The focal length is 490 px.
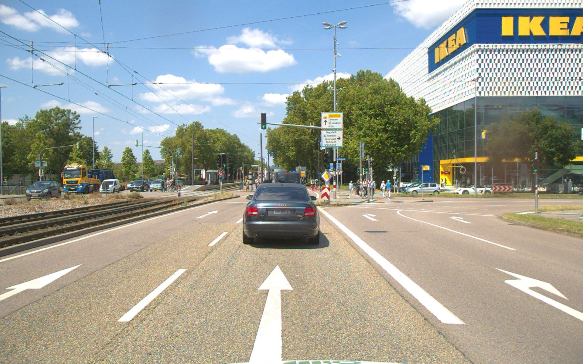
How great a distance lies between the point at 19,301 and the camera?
20.2 ft

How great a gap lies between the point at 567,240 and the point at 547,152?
58745mm

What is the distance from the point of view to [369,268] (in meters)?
8.62

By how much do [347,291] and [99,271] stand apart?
4.22 m

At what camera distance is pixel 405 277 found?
307 inches

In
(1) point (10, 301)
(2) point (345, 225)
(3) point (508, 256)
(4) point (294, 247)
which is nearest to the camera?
(1) point (10, 301)

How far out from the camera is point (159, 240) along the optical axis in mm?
12106

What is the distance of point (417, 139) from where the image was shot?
247 feet

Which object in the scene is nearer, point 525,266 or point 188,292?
point 188,292

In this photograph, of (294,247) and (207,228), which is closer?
(294,247)

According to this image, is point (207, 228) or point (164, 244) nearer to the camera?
point (164, 244)

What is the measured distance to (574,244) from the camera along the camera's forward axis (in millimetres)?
12511

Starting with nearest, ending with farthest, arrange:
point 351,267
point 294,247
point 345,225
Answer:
point 351,267, point 294,247, point 345,225

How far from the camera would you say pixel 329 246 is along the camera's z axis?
11.4 metres

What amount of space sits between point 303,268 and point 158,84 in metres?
15.2

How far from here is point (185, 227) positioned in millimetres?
15191

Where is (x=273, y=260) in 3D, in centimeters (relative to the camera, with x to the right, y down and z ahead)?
(-43, 147, 929)

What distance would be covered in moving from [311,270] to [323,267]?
0.53 meters

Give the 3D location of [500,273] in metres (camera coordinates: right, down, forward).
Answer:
(3.41, 1.50, 8.17)

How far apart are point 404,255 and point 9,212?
71.3 feet

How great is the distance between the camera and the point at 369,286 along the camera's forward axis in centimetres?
717

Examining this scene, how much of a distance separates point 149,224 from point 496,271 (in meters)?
11.7

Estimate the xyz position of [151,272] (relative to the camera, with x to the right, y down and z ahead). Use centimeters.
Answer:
(-235, 145, 794)
